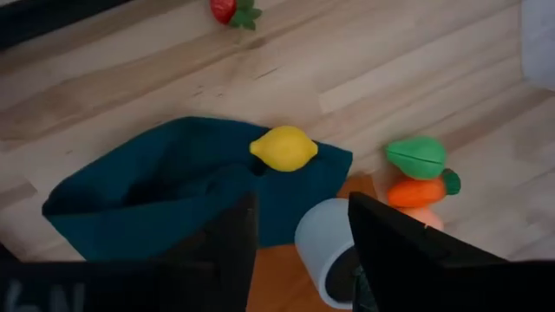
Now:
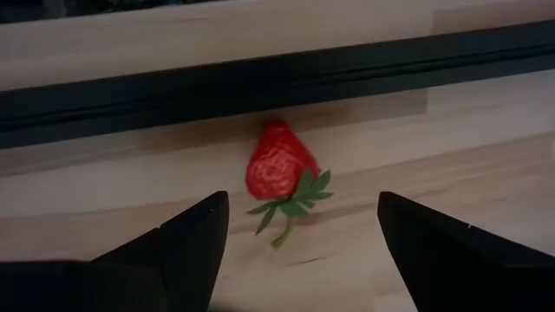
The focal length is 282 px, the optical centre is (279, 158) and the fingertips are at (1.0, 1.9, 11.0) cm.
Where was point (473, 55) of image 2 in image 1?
out of view
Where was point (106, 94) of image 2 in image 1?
out of view
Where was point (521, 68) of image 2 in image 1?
out of view
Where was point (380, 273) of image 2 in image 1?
[319, 75]
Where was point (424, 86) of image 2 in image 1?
out of view
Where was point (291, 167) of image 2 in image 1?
out of view
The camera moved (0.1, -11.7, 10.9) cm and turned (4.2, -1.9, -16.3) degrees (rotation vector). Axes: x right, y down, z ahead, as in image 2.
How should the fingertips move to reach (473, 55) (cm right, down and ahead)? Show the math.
Match in image 1: out of view, so can't triangulate
Estimated depth ≈ 11.9 cm
Right of the camera = (x - centre x) × depth / focal length = (473 - 279) × 11.9 / 282 = 8.2 cm
Down from the camera = (y - centre y) × depth / focal length = (55 - 158) × 11.9 / 282 = -4.3 cm
From the fingertips = (right, down, depth) - fingertips = (8.2, -4.3, 11.9) - (1.0, 1.9, 11.0) = (7.2, -6.2, 0.9) cm
If I closed now, would that point be between the fingertips? no
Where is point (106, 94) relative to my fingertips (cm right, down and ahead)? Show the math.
Match in image 1: out of view, so can't triangulate
Estimated depth ≈ 10.1 cm
Right of the camera = (x - centre x) × depth / focal length = (106 - 279) × 10.1 / 282 = -6.2 cm
Down from the camera = (y - centre y) × depth / focal length = (94 - 158) × 10.1 / 282 = -2.3 cm
From the fingertips = (right, down, depth) - fingertips = (-6.2, -2.3, 10.1) - (1.0, 1.9, 11.0) = (-7.2, -4.2, -0.9) cm
If I closed now, would that point be between the fingertips? no
